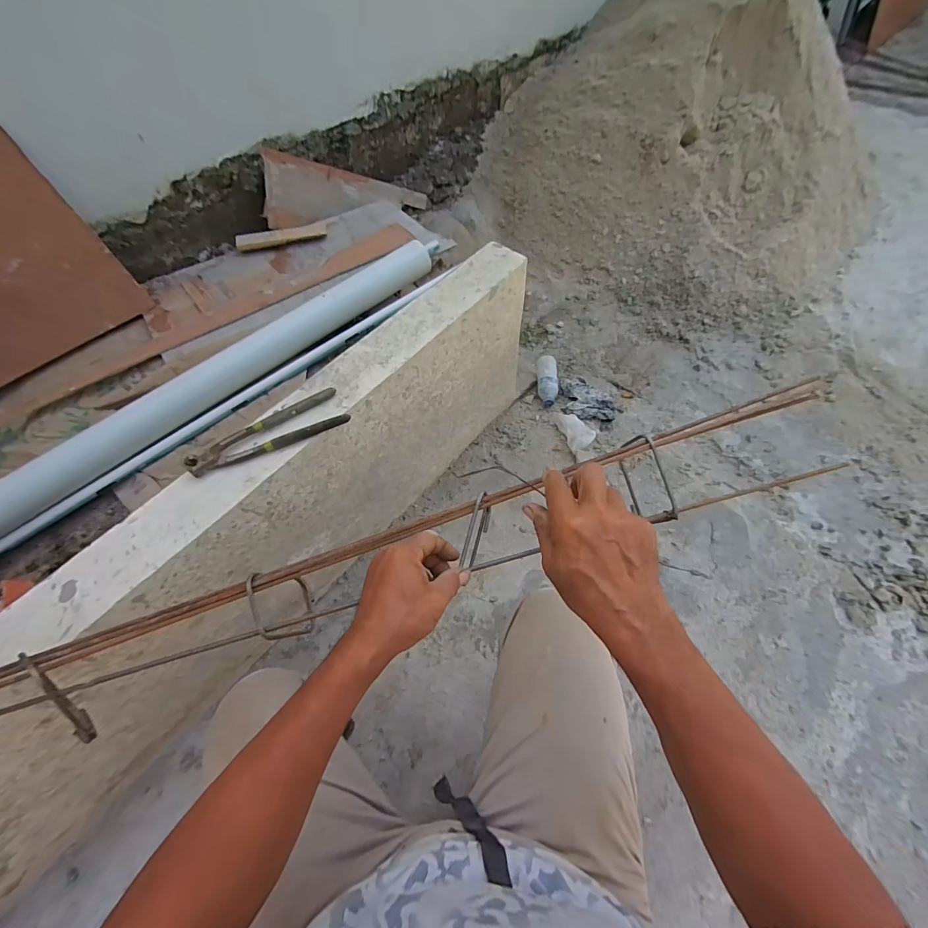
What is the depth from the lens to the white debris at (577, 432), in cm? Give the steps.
Edge pixels: (559, 412), (581, 450)
True size across the view ≈ 11.9 cm
Apparent size = √((581 - 559)² + (450 - 412)²) = 44 px
Focal length ≈ 400 px
Distance from the camera = focal length × true size / apparent size = 400 × 11.9 / 44 = 108.2 cm
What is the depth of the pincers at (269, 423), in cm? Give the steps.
Edge pixels: (184, 465), (335, 394)
True size across the view ≈ 23.6 cm
Apparent size = √((335 - 184)² + (465 - 394)²) = 167 px
Distance from the camera = focal length × true size / apparent size = 400 × 23.6 / 167 = 56.5 cm
